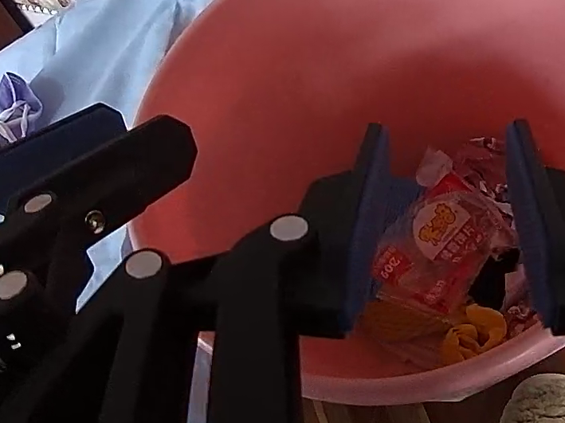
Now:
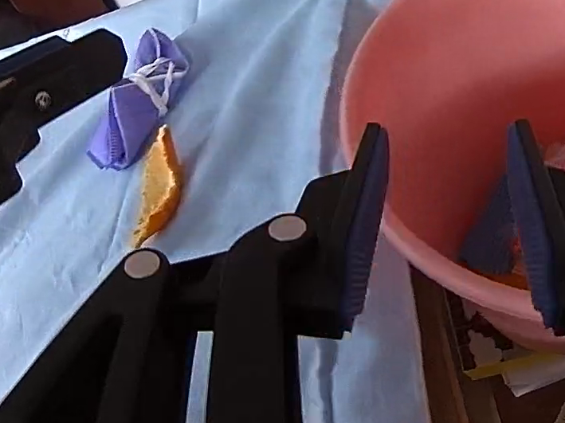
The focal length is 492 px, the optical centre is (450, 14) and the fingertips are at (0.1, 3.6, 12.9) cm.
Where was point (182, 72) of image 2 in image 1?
[36, 113]
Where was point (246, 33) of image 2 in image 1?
[91, 68]
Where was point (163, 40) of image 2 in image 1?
[18, 83]
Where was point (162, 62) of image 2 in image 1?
[18, 105]
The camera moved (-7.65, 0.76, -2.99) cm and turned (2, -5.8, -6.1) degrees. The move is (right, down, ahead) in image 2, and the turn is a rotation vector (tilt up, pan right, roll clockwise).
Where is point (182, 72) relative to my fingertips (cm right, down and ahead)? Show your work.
Same point in image 1: (36, 113)
Lens distortion: too large to triangulate
Estimated depth ≈ 28.4 cm
Right of the camera ≈ -17.4 cm
Down from the camera ≈ 3.8 cm
Offset = (right, down, depth) − fingertips = (-17.4, 3.8, 28.4) − (0.1, 3.6, 12.9) = (-17.5, 0.2, 15.5) cm
If I closed now, would that point be between the fingertips? no
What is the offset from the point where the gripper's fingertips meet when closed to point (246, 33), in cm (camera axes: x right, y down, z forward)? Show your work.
Same point in image 1: (91, 68)
Lens distortion: too large to triangulate
Estimated depth ≈ 31.5 cm
Right of the camera ≈ -13.9 cm
Down from the camera ≈ 1.3 cm
Offset = (right, down, depth) − fingertips = (-13.9, 1.3, 31.5) − (0.1, 3.6, 12.9) = (-14.0, -2.3, 18.6) cm
If I closed now, would that point be between the fingertips? no
